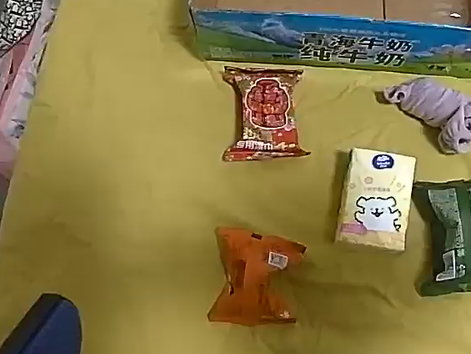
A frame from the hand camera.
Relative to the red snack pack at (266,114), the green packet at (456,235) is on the right in the image.
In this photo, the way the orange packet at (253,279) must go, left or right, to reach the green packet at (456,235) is right.
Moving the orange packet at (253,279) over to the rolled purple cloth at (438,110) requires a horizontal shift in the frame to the right.
